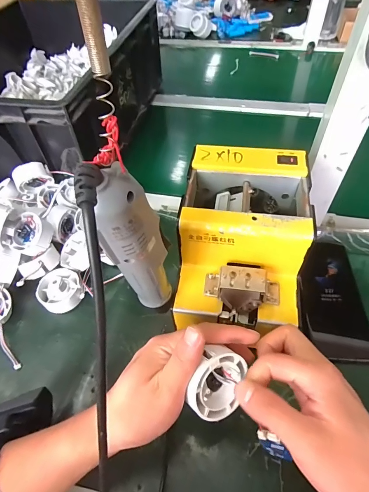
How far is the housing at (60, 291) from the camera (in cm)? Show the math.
Edges: (35, 292), (84, 292)
Physical size ≈ 6.5 cm
Size in pixels = 84 - 35 = 49 px
Focal length ≈ 300 px
Distance = focal length * physical size / size in pixels = 300 * 6.5 / 49 = 39.8 cm
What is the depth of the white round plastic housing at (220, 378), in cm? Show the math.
Edges: (232, 350), (203, 419)
Physical size ≈ 6.2 cm
Size in pixels = sqrt((232 - 203)^2 + (419 - 350)^2) = 75 px
Distance = focal length * physical size / size in pixels = 300 * 6.2 / 75 = 24.8 cm
